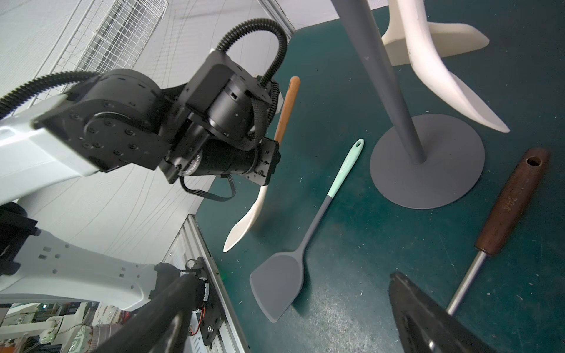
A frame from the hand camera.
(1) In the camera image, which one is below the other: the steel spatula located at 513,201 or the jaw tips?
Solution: In the camera image, the jaw tips are below the steel spatula located at 513,201.
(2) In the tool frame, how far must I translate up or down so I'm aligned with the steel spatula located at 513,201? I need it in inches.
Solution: The gripper should go 1.2 inches down.
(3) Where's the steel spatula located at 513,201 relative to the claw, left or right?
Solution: For the steel spatula located at 513,201, it's right.
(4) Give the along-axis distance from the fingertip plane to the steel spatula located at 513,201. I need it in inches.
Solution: That'd be 4.3 inches.
